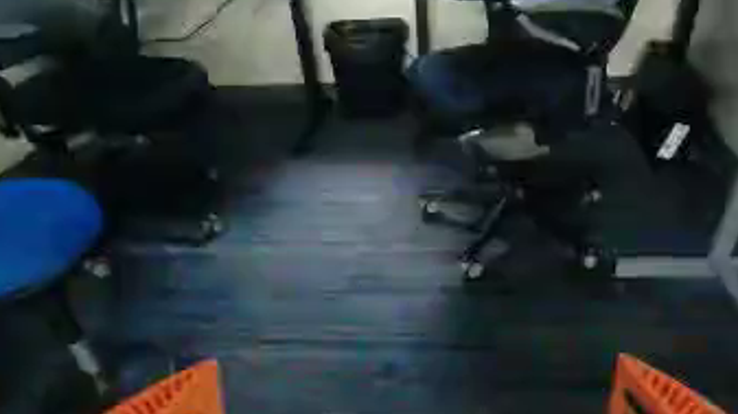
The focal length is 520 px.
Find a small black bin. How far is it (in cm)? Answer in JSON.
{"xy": [364, 49], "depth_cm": 224.6}
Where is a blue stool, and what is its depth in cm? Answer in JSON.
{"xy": [5, 246], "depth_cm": 90.7}
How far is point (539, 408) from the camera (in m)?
1.199
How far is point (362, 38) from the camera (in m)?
2.257
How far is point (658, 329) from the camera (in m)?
1.359
